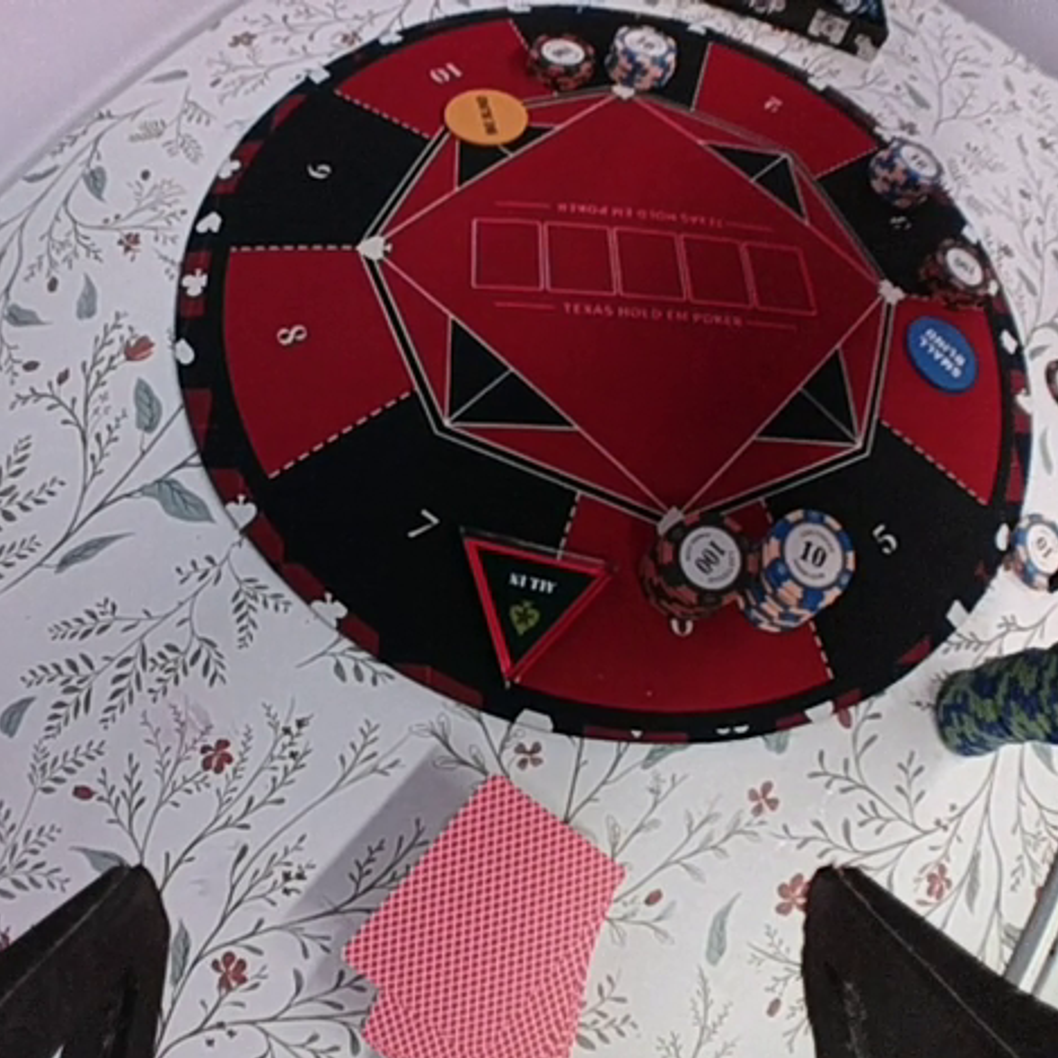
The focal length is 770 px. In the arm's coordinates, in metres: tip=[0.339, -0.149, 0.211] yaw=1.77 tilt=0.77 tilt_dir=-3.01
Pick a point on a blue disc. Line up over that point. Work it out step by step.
Blue disc: at (941, 350)
Where the gripper would land: (454, 834)
Offset right in the picture ≈ 0.269 m
Offset up in the picture ≈ 0.231 m
Picture right, in the arm's axes = (cos(yaw), sin(yaw)) = (cos(1.77), sin(1.77)) = (-0.198, 0.980)
Picture up, in the arm's axes = (-sin(yaw), cos(yaw)) = (-0.980, -0.198)
Move = offset right · picture right + offset up · picture up = 0.269 · (-0.198, 0.980) + 0.231 · (-0.980, -0.198) = (-0.280, 0.218) m
Target = tip + move = (0.339, -0.149) + (-0.280, 0.218) = (0.059, 0.069) m
Length of the move = √((-0.280)² + 0.218²) = 0.355 m
Lined up already (within 0.02 m)? 0.355 ≥ 0.02, so no
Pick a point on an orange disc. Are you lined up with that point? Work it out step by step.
Orange disc: at (483, 118)
Where the gripper would land: (454, 834)
Offset right in the picture ≈ 0.013 m
Offset up in the picture ≈ 0.375 m
Picture right, in the arm's axes = (cos(yaw), sin(yaw)) = (cos(1.77), sin(1.77)) = (-0.198, 0.980)
Picture up, in the arm's axes = (-sin(yaw), cos(yaw)) = (-0.980, -0.198)
Move = offset right · picture right + offset up · picture up = 0.013 · (-0.198, 0.980) + 0.375 · (-0.980, -0.198) = (-0.370, -0.062) m
Target = tip + move = (0.339, -0.149) + (-0.370, -0.062) = (-0.031, -0.211) m
Length of the move = √((-0.370)² + (-0.062)²) = 0.375 m
Lined up (within 0.02 m)? 0.375 ≥ 0.02, so no
